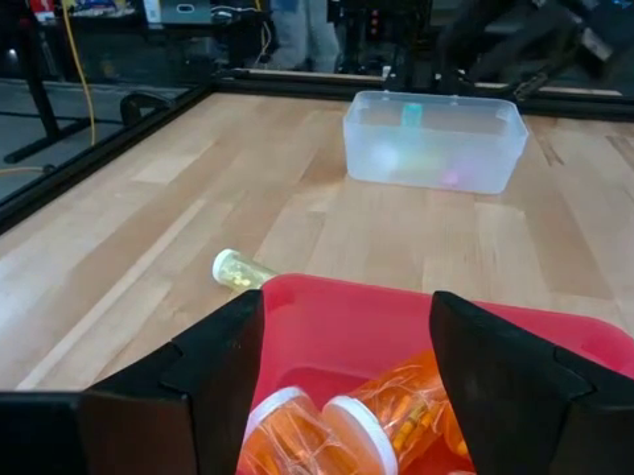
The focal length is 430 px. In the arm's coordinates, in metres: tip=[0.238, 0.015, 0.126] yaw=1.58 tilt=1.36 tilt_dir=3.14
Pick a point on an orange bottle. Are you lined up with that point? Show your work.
Orange bottle: at (292, 446)
Spot straight below the gripper: below the picture
Gap right in the picture ≈ -0.015 m
Gap up in the picture ≈ 0.024 m
Picture right, in the arm's axes = (cos(yaw), sin(yaw)) = (cos(1.58), sin(1.58)) = (-0.009, 1.000)
Picture up, in the arm's axes = (-sin(yaw), cos(yaw)) = (-1.000, -0.009)
Move = gap right × picture right + gap up × picture up = -0.015 × (-0.009, 1.000) + 0.024 × (-1.000, -0.009) = (-0.024, -0.015) m
New position = tip + move = (0.238, 0.015) + (-0.024, -0.015) = (0.214, 0.000) m
Distance to move = √((-0.024)² + (-0.015)²) = 0.028 m
Lined up (within 0.02 m)? 0.028 ≥ 0.02, so no
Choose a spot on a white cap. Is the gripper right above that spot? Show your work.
White cap: at (355, 426)
Spot straight below the gripper: below the picture
Gap right in the picture ≈ 0.012 m
Gap up in the picture ≈ 0.031 m
Picture right, in the arm's axes = (cos(yaw), sin(yaw)) = (cos(1.58), sin(1.58)) = (-0.009, 1.000)
Picture up, in the arm's axes = (-sin(yaw), cos(yaw)) = (-1.000, -0.009)
Move = gap right × picture right + gap up × picture up = 0.012 × (-0.009, 1.000) + 0.031 × (-1.000, -0.009) = (-0.031, 0.012) m
New position = tip + move = (0.238, 0.015) + (-0.031, 0.012) = (0.207, 0.027) m
Distance to move = √((-0.031)² + 0.012²) = 0.033 m
Lined up (within 0.02 m)? 0.033 ≥ 0.02, so no
